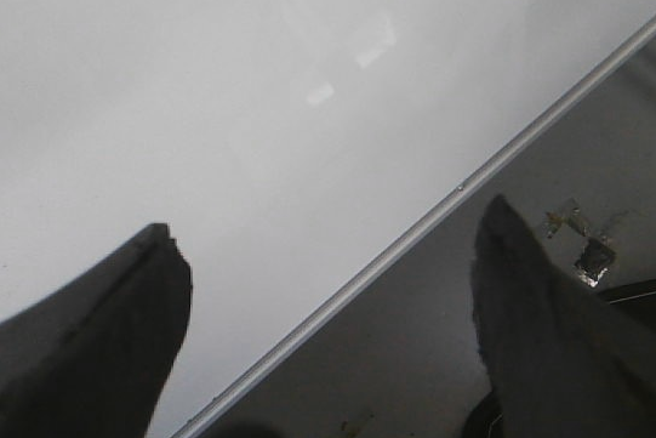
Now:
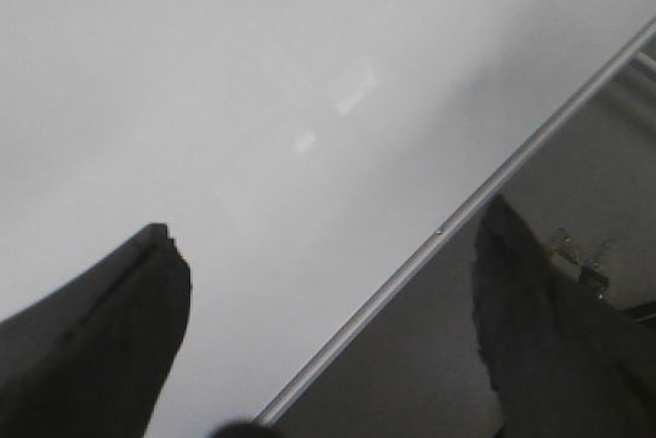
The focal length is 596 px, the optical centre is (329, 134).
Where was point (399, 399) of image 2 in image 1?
[397, 357]
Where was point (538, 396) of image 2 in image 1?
on the gripper
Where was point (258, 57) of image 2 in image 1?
[279, 4]
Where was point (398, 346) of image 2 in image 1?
[399, 306]
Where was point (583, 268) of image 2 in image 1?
[591, 240]
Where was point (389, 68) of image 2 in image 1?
[412, 24]
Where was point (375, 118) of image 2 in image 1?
[394, 75]
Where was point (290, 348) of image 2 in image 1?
[295, 300]
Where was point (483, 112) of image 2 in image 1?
[505, 75]
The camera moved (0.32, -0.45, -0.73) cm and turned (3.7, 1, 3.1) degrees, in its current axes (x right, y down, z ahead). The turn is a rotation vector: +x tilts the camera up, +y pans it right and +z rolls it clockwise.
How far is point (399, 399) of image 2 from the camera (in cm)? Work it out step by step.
Same point in image 1: (397, 357)
Lens distortion: small
Corrected for the turn = (397, 357) rotated by (-3.7, -1, -3.1) degrees = (401, 398)
Disparity in x = 401 - 399 = 2 px, too small to triangulate
Depth ≈ 97.9 cm
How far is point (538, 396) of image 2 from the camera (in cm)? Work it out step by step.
Same point in image 1: it moves with the camera, so can't triangulate
Depth ≈ 8.7 cm
